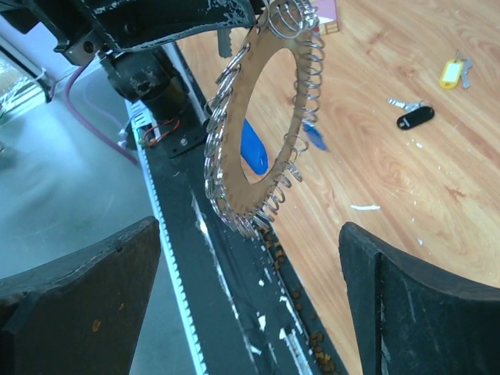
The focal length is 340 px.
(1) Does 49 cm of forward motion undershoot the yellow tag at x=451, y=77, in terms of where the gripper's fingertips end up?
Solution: No
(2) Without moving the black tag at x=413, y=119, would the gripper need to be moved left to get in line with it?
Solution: No
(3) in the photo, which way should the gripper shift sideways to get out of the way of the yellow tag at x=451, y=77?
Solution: Left
